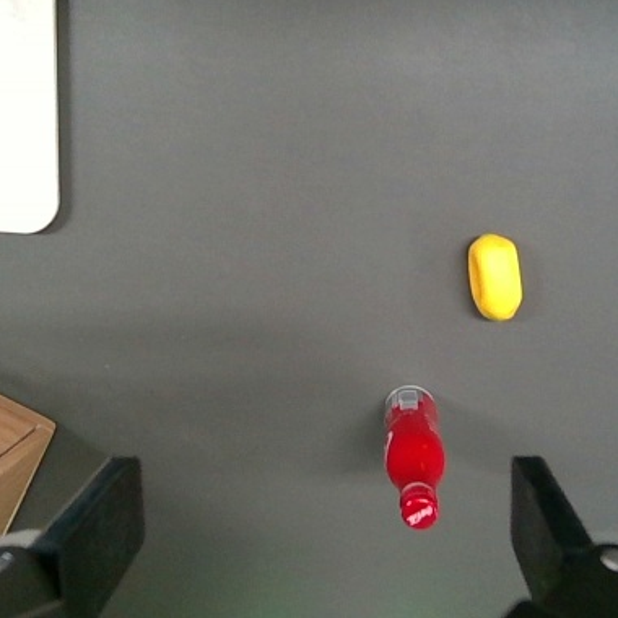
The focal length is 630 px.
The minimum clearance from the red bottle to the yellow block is 0.10 meters.
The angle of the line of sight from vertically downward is 16 deg.
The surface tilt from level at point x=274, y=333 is 0 deg.
